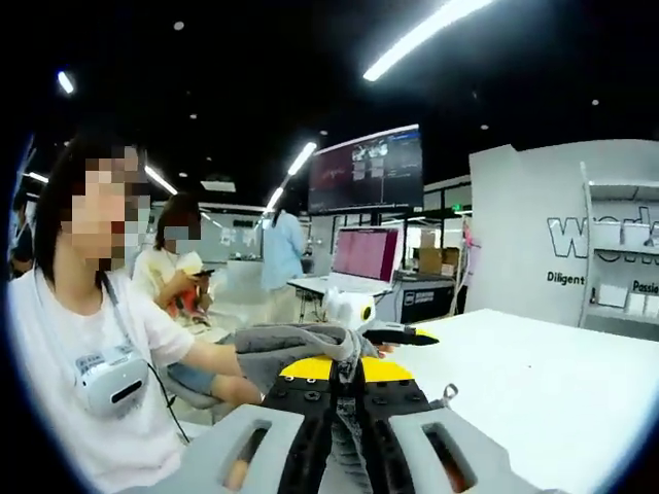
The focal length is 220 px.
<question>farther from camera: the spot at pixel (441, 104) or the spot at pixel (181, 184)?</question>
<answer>the spot at pixel (181, 184)</answer>
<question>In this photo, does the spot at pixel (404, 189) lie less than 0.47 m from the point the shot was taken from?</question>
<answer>no</answer>
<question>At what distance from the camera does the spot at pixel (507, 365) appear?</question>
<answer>0.39 m</answer>
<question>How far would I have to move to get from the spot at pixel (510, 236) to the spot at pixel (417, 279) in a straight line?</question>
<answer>1.31 m</answer>
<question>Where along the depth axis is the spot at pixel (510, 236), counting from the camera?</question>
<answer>2.05 m</answer>
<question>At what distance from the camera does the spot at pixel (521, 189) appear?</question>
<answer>1.89 m</answer>
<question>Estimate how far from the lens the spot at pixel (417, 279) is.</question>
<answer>2.32 m</answer>
